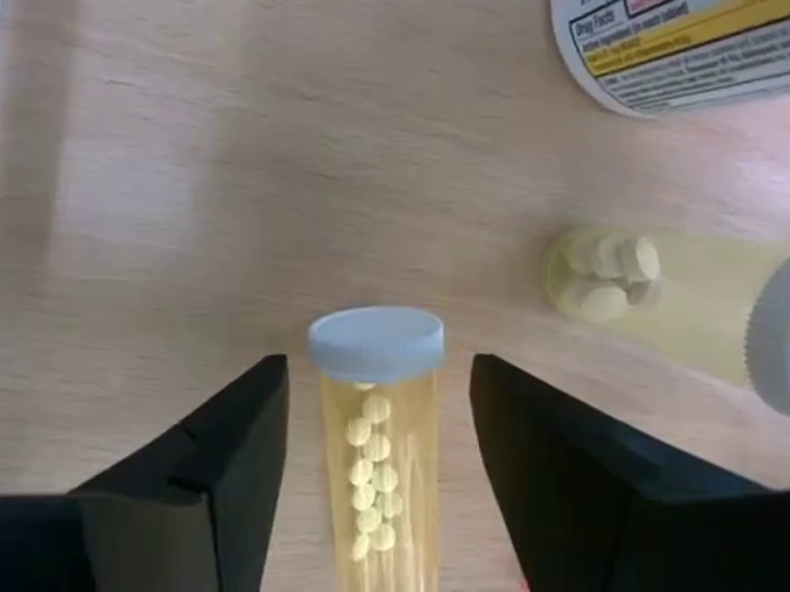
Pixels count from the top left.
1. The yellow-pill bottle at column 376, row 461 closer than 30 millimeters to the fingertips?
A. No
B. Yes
B. Yes
